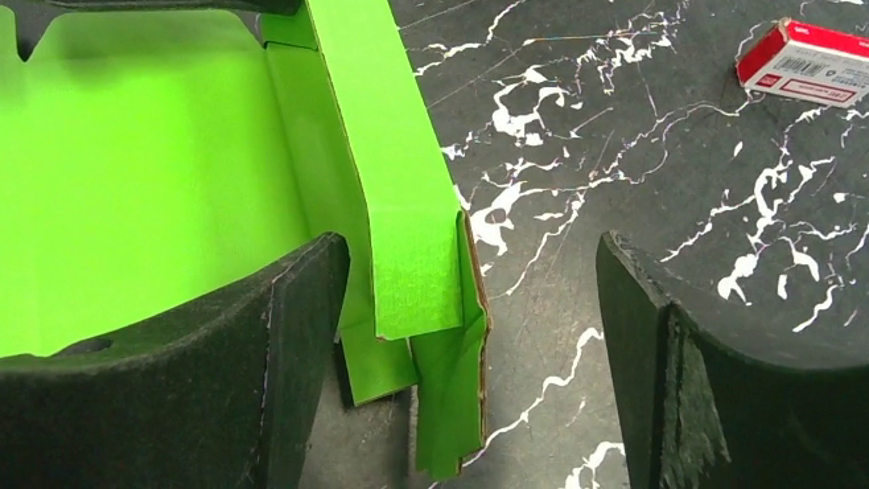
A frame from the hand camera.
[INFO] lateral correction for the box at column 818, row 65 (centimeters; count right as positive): 17.0
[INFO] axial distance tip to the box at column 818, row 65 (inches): 5.6
